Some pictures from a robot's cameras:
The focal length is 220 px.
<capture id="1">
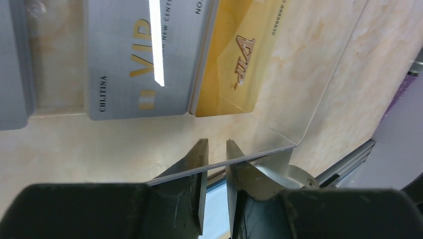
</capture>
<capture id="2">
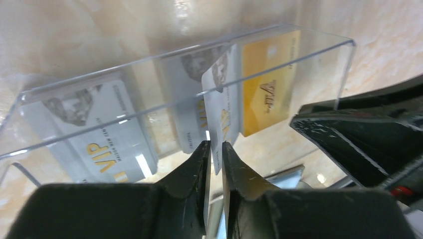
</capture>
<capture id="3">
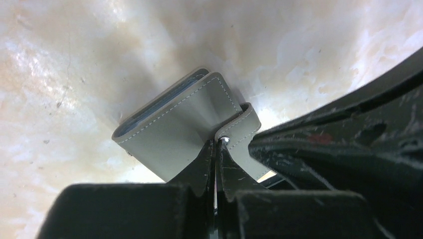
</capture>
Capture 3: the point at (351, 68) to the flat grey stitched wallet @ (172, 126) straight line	14.7 centimetres
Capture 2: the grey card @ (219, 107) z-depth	14.3 centimetres
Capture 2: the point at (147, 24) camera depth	13.2 centimetres
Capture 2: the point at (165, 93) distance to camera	16.2 centimetres
